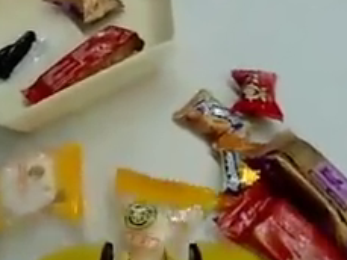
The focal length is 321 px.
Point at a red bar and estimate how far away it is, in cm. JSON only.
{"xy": [82, 64], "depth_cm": 21.0}
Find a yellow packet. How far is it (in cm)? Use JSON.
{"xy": [26, 188], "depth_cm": 15.3}
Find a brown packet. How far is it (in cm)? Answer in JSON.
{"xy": [82, 2], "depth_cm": 25.6}
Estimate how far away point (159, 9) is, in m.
0.254
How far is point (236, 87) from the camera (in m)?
0.207
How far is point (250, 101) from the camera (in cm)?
18.5
